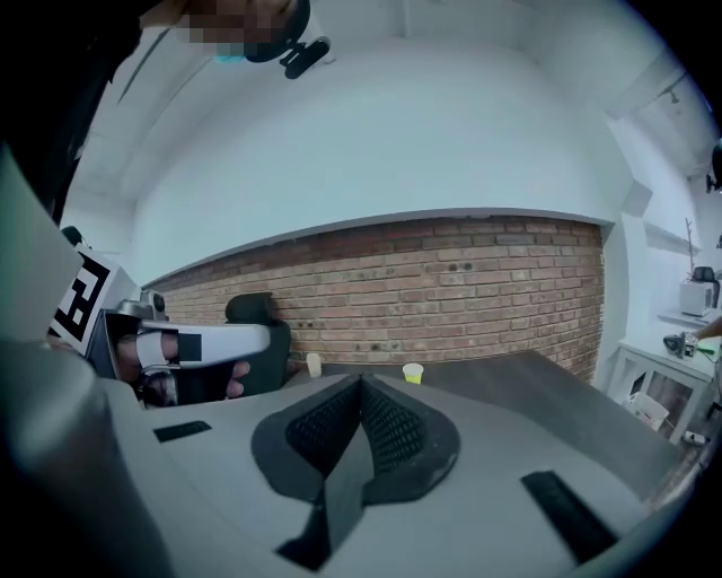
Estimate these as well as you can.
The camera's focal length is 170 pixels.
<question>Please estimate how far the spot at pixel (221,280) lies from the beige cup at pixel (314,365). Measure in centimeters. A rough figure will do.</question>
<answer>88 centimeters</answer>
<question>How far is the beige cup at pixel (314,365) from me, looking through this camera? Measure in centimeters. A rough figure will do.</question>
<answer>69 centimeters</answer>
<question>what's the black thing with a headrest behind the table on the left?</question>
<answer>an office chair</answer>
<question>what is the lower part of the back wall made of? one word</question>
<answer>brick</answer>
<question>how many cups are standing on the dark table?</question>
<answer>two cups</answer>
